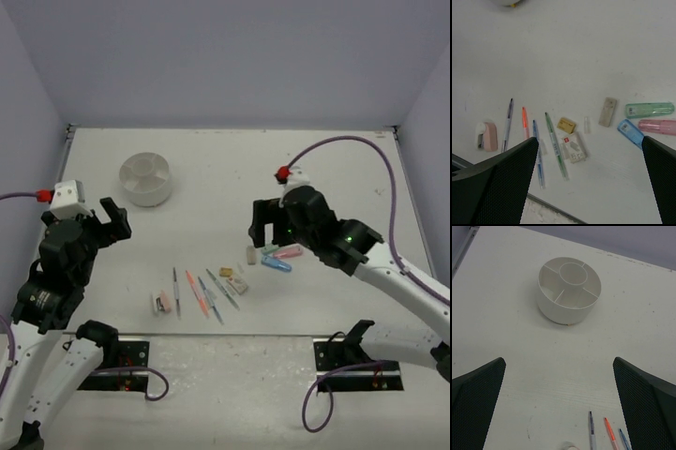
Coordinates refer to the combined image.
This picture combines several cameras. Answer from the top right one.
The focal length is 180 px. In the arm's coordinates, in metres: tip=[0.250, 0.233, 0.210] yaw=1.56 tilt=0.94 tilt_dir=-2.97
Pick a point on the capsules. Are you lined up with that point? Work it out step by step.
Capsules: at (650, 109)
Where the gripper would land if lowered vertically: (617, 128)
Gap right in the image ≈ 0.057 m
Gap up in the image ≈ 0.034 m
Image right, in the arm's axes = (cos(yaw), sin(yaw)) = (cos(1.56), sin(1.56)) = (0.011, 1.000)
Image up, in the arm's axes = (-sin(yaw), cos(yaw)) = (-1.000, 0.011)
Move = gap right × image right + gap up × image up = 0.057 × (0.011, 1.000) + 0.034 × (-1.000, 0.011) = (-0.033, 0.057) m
Goal = tip + move = (0.250, 0.233) + (-0.033, 0.057) = (0.217, 0.290) m
Distance to move = √((-0.033)² + 0.057²) = 0.066 m
Lined up (within 0.02 m)? 0.066 ≥ 0.02, so no
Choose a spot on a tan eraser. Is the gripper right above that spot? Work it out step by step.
Tan eraser: at (566, 125)
Where the gripper would land if lowered vertically: (617, 128)
Gap right in the image ≈ -0.101 m
Gap up in the image ≈ 0.006 m
Image right, in the arm's axes = (cos(yaw), sin(yaw)) = (cos(1.56), sin(1.56)) = (0.011, 1.000)
Image up, in the arm's axes = (-sin(yaw), cos(yaw)) = (-1.000, 0.011)
Move = gap right × image right + gap up × image up = -0.101 × (0.011, 1.000) + 0.006 × (-1.000, 0.011) = (-0.007, -0.101) m
Goal = tip + move = (0.250, 0.233) + (-0.007, -0.101) = (0.243, 0.132) m
Distance to move = √((-0.007)² + (-0.101)²) = 0.101 m
Lined up (within 0.02 m)? 0.101 ≥ 0.02, so no
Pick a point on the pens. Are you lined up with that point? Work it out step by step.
Pens: at (525, 123)
Where the gripper would land if lowered vertically: (617, 128)
Gap right in the image ≈ -0.199 m
Gap up in the image ≈ 0.009 m
Image right, in the arm's axes = (cos(yaw), sin(yaw)) = (cos(1.56), sin(1.56)) = (0.011, 1.000)
Image up, in the arm's axes = (-sin(yaw), cos(yaw)) = (-1.000, 0.011)
Move = gap right × image right + gap up × image up = -0.199 × (0.011, 1.000) + 0.009 × (-1.000, 0.011) = (-0.011, -0.199) m
Goal = tip + move = (0.250, 0.233) + (-0.011, -0.199) = (0.239, 0.034) m
Distance to move = √((-0.011)² + (-0.199)²) = 0.199 m
Lined up (within 0.02 m)? 0.199 ≥ 0.02, so no
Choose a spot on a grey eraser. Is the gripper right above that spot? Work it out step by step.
Grey eraser: at (607, 111)
Where the gripper would land if lowered vertically: (617, 128)
Gap right in the image ≈ -0.019 m
Gap up in the image ≈ 0.032 m
Image right, in the arm's axes = (cos(yaw), sin(yaw)) = (cos(1.56), sin(1.56)) = (0.011, 1.000)
Image up, in the arm's axes = (-sin(yaw), cos(yaw)) = (-1.000, 0.011)
Move = gap right × image right + gap up × image up = -0.019 × (0.011, 1.000) + 0.032 × (-1.000, 0.011) = (-0.032, -0.019) m
Goal = tip + move = (0.250, 0.233) + (-0.032, -0.019) = (0.218, 0.214) m
Distance to move = √((-0.032)² + (-0.019)²) = 0.037 m
Lined up (within 0.02 m)? 0.037 ≥ 0.02, so no
